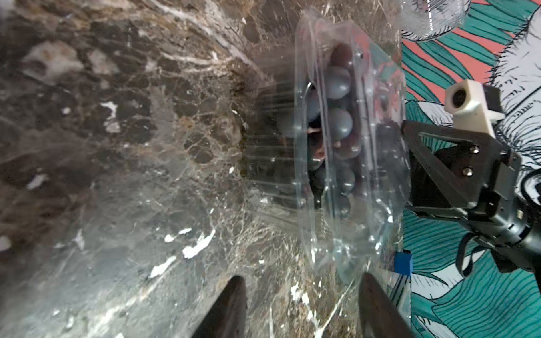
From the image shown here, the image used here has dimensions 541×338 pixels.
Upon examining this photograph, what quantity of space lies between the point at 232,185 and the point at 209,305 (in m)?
0.06

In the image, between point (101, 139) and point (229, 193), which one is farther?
point (229, 193)

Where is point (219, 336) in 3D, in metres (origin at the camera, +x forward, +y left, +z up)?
(0.075, 0.012, -0.039)

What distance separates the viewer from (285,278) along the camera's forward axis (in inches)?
9.02

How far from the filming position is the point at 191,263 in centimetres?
15.6

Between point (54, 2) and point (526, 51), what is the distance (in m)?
0.73

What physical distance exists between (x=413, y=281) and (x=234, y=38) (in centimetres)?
74.1

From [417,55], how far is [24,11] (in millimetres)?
708

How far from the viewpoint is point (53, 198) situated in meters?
0.11

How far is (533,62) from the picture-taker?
0.47 metres

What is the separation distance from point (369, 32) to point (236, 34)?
0.946 ft

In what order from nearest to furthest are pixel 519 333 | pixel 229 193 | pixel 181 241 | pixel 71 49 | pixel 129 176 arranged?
pixel 71 49, pixel 129 176, pixel 181 241, pixel 229 193, pixel 519 333

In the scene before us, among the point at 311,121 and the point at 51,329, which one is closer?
the point at 51,329

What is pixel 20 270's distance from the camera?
0.10 m

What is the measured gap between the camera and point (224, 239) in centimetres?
17.3

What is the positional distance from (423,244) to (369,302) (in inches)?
27.32

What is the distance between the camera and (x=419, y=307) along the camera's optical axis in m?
0.69

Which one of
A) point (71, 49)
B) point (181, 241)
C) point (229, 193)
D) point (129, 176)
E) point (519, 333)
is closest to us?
point (71, 49)

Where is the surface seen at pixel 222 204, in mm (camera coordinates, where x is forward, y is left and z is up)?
(170, 28, -19)

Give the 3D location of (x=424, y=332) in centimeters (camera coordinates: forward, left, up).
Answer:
(69.1, -39.4, -38.4)

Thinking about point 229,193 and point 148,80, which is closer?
point 148,80

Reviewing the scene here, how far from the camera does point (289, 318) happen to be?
0.24 meters

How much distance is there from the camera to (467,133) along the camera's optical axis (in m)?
0.21
